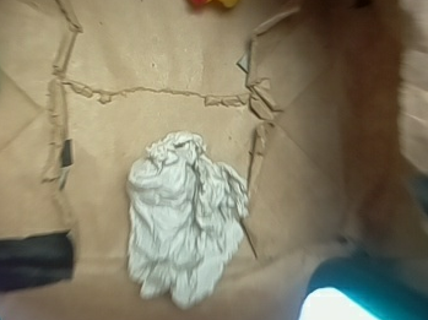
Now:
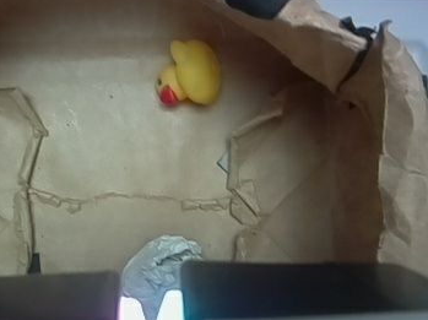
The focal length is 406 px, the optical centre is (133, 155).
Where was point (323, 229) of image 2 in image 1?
[330, 126]
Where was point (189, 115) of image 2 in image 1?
[212, 19]
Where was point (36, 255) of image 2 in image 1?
[68, 141]
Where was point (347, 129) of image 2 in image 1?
[353, 33]
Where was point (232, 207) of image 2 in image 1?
[251, 102]
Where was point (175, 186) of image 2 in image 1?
[199, 83]
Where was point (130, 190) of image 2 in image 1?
[158, 85]
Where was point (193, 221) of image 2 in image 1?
[214, 115]
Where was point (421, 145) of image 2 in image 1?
out of view
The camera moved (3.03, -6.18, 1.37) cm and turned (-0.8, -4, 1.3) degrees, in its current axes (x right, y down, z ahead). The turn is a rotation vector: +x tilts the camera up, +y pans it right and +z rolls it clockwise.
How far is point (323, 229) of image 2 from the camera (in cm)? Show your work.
In image 1: (330, 126)
Lens distortion: small
With the camera's turn undone = (330, 126) rotated by (0.8, 4, -1.3) degrees = (366, 114)
Parallax in y = 114 - 229 = -115 px
Pixels from centre = 114 - 155 = -41 px
Depth = (focal length * move down - pixels from centre * move ahead) / parallax = (406 * (-6.18) - (-41) * 1.37) / (-115) = (-2509.08 - (-56.17)) / (-115) = -2452.91 / (-115) = 21.3 cm
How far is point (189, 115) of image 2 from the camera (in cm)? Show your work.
In image 1: (212, 19)
Lens distortion: small
With the camera's turn undone = (212, 19) rotated by (0.8, 4, -1.3) degrees = (239, 8)
Parallax in y = 8 - 115 = -107 px
Pixels from centre = 8 - 155 = -147 px
Depth = (focal length * move down - pixels from centre * move ahead) / parallax = (406 * (-6.18) - (-147) * 1.37) / (-107) = (-2509.08 - (-201.39)) / (-107) = -2307.69 / (-107) = 21.6 cm
